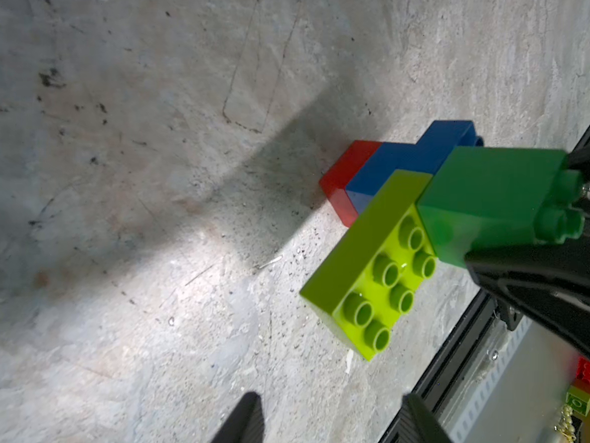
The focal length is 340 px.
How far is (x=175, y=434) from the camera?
0.509 feet

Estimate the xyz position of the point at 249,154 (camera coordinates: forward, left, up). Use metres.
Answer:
(0.146, 0.018, 0.027)

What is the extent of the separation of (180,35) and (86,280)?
86 mm

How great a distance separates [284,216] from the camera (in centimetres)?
16.1

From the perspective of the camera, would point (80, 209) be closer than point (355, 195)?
Yes

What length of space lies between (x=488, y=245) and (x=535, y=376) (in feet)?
1.42

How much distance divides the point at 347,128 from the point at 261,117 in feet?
0.16

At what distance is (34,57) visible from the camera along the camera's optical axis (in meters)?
0.10

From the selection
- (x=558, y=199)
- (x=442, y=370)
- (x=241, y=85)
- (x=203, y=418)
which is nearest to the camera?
(x=558, y=199)

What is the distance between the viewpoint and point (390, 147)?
0.503 feet

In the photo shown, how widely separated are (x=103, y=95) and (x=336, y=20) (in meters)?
0.10

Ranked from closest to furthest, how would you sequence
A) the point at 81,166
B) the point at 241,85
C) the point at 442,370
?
1. the point at 81,166
2. the point at 241,85
3. the point at 442,370

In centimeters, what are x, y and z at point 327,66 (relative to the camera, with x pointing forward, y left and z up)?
(15.9, -1.6, 7.0)

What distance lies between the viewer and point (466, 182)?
11.5cm

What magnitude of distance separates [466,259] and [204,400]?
126 mm

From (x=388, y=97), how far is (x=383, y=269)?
10.9 centimetres

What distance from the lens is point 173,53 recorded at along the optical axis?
0.12m

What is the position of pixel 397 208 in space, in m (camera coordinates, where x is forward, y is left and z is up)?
(0.123, -0.039, 0.005)

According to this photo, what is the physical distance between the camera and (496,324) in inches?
12.33

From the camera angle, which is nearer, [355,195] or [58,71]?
[58,71]

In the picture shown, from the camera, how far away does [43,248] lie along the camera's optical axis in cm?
11.6

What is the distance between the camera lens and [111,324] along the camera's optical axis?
13.1 centimetres

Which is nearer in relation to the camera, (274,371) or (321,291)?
(321,291)
